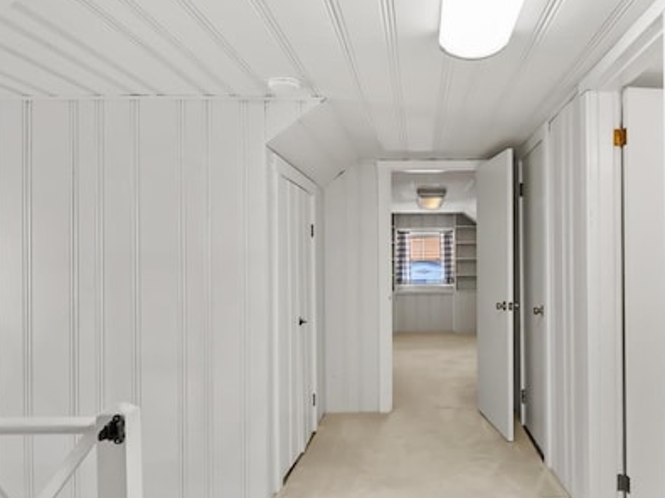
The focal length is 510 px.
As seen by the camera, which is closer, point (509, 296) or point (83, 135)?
point (83, 135)

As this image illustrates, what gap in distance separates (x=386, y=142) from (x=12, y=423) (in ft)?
9.51

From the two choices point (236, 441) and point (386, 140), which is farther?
point (386, 140)

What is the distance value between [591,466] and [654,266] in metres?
0.99

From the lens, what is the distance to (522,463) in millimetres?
3071

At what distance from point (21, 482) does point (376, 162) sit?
3279mm

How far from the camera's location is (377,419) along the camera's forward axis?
420 centimetres

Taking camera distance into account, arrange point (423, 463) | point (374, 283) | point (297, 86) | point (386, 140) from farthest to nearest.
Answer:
1. point (374, 283)
2. point (386, 140)
3. point (423, 463)
4. point (297, 86)

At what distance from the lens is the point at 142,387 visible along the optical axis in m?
2.85

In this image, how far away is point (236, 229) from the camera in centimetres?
284

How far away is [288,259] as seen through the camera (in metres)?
3.29

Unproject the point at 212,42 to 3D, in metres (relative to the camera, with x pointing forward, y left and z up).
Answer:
(2.13, 0.45, 0.81)

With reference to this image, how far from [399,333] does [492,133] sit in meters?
6.36

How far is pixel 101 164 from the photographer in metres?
2.91

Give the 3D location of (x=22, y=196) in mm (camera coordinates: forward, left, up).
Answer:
(2943, 1570, 267)

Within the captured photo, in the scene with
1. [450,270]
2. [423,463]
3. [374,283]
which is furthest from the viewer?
[450,270]

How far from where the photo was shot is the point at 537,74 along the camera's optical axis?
234cm

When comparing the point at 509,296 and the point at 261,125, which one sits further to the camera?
the point at 509,296

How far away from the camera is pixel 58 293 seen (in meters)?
2.92

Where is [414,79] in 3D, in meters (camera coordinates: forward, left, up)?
(2.47, -0.41, 0.82)

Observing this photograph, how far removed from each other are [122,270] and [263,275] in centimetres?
73

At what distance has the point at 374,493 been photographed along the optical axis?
2.82 meters

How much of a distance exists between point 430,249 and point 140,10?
823 centimetres
